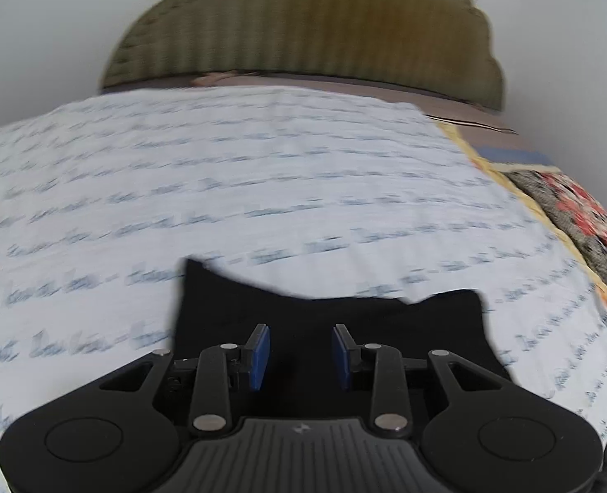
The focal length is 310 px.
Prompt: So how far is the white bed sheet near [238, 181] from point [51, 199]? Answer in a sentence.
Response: From the white bed sheet near [238, 181] to point [51, 199] it is 26.1 centimeters.

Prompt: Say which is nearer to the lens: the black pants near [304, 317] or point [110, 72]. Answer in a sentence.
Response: Between the black pants near [304, 317] and point [110, 72], the lens is nearest to the black pants near [304, 317].

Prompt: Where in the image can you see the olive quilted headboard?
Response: [304, 32]

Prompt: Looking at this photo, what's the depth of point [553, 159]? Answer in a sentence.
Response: In this image, the depth of point [553, 159] is roughly 123.2 centimeters.

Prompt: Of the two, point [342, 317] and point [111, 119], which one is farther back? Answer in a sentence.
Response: From the camera's viewpoint, the farther of point [342, 317] and point [111, 119] is point [111, 119].

